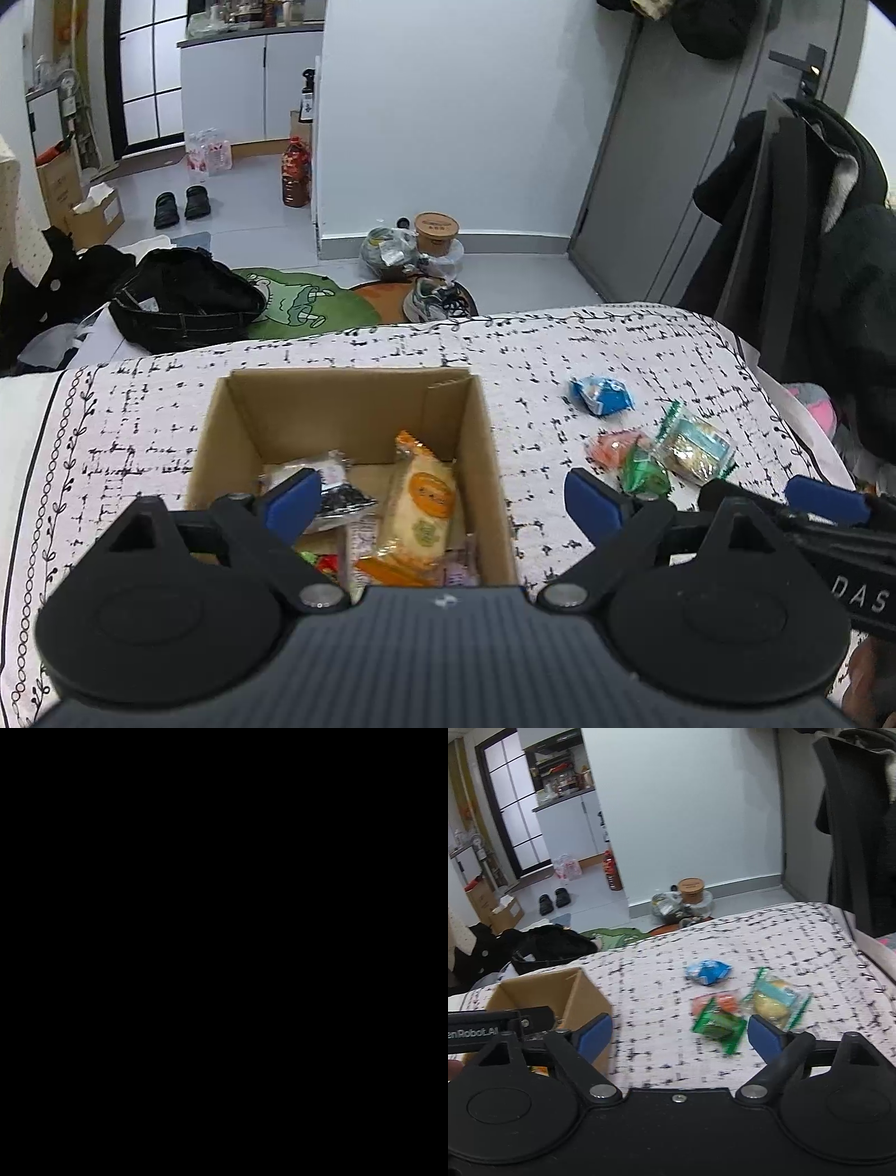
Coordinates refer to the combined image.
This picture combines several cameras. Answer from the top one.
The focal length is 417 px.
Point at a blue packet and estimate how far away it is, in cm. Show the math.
Position in the image: (601, 394)
Edge pixels: (597, 375), (603, 418)
Apparent span = √((603 - 597)² + (418 - 375)²) = 43 px
Actual span ≈ 3.8 cm
Depth = focal length · actual span / apparent span = 417 · 3.8 / 43 = 36.9 cm
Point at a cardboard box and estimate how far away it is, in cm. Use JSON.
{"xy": [347, 392], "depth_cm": 25.0}
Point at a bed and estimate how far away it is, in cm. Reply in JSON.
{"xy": [533, 348], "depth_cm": 41.2}
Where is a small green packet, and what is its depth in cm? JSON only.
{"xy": [644, 474], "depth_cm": 27.6}
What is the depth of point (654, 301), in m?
1.162
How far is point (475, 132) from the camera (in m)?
1.154
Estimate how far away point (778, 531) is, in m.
0.065
